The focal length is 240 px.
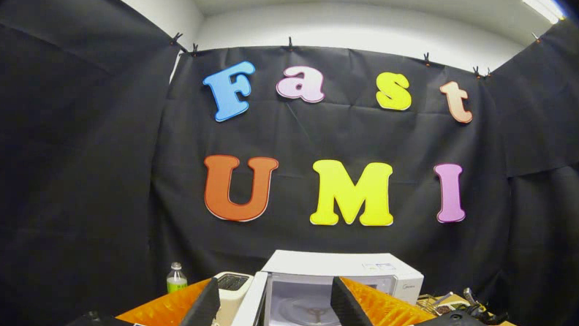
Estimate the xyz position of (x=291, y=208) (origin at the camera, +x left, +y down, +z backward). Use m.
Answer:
(-0.007, 0.193, -0.855)

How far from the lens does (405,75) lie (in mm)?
1029

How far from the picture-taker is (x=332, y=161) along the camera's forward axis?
2.989ft

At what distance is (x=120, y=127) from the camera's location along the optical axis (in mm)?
716

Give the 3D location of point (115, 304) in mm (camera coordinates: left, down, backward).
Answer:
(678, 614, -554)

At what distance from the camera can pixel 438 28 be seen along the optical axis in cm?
121.8

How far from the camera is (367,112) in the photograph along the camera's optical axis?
0.97 metres

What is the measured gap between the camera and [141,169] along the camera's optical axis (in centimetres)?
80.2

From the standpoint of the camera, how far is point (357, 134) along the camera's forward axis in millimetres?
945

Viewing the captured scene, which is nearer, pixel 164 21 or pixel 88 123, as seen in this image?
pixel 88 123

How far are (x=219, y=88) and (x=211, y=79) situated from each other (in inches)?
3.45

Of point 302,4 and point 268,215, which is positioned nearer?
point 268,215

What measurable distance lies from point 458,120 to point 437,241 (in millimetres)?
647

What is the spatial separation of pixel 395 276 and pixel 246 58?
121.0 centimetres

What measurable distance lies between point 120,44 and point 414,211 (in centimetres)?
142.5

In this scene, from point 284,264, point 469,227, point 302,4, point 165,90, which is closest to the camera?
point 284,264

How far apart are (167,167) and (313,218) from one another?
62.7cm

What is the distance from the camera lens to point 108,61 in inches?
24.36

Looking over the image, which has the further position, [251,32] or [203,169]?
[251,32]

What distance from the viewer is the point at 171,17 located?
1.29m

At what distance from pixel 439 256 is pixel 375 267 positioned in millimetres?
467

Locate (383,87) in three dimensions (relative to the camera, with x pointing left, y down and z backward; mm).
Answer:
(-450, -417, -1009)

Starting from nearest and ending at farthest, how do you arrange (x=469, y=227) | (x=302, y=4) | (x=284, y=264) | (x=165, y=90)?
1. (x=284, y=264)
2. (x=469, y=227)
3. (x=165, y=90)
4. (x=302, y=4)
